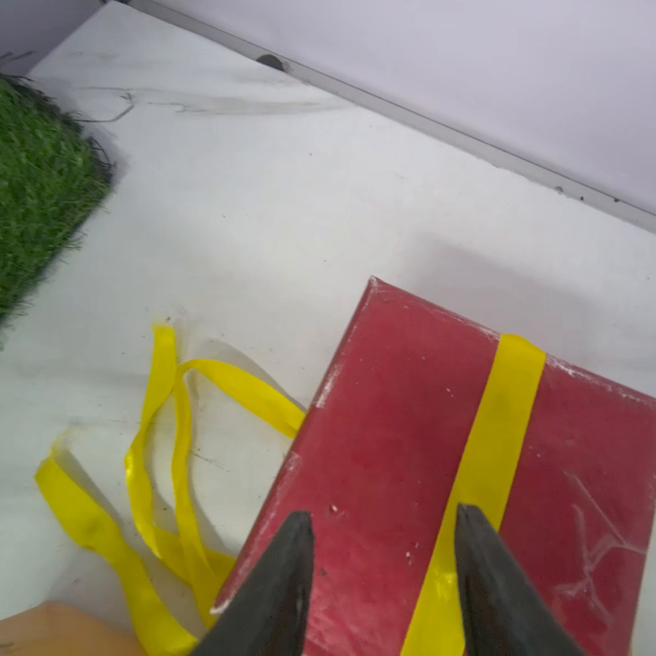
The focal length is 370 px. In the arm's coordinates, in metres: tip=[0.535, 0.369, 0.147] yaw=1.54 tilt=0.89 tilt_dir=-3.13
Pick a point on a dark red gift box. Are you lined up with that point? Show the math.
Dark red gift box: pixel (389, 453)
Spot straight below the gripper: (387, 519)
Gap right in the picture ≈ 0.000 m
Gap up in the picture ≈ 0.022 m
Picture right, in the arm's axes = (cos(yaw), sin(yaw)) = (cos(1.54), sin(1.54)) = (0.031, 1.000)
Picture up, in the arm's axes = (-sin(yaw), cos(yaw)) = (-1.000, 0.031)
Move = gap right × picture right + gap up × picture up = 0.000 × (0.031, 1.000) + 0.022 × (-1.000, 0.031) = (-0.022, 0.001) m
New position = tip + move = (0.535, 0.369) + (-0.022, 0.001) = (0.513, 0.370) m
Distance to move = √((-0.022)² + 0.001²) = 0.022 m
Lined up (within 0.02 m)? 0.022 ≥ 0.02, so no
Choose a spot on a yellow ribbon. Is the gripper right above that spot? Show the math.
Yellow ribbon: pixel (506, 417)
Spot straight below the gripper: (387, 519)
Gap right in the picture ≈ 0.046 m
Gap up in the picture ≈ 0.034 m
Picture right, in the arm's axes = (cos(yaw), sin(yaw)) = (cos(1.54), sin(1.54)) = (0.031, 1.000)
Picture up, in the arm's axes = (-sin(yaw), cos(yaw)) = (-1.000, 0.031)
Move = gap right × picture right + gap up × picture up = 0.046 × (0.031, 1.000) + 0.034 × (-1.000, 0.031) = (-0.033, 0.047) m
New position = tip + move = (0.535, 0.369) + (-0.033, 0.047) = (0.502, 0.416) m
Distance to move = √((-0.033)² + 0.047²) = 0.057 m
Lined up (within 0.02 m)? 0.057 ≥ 0.02, so no
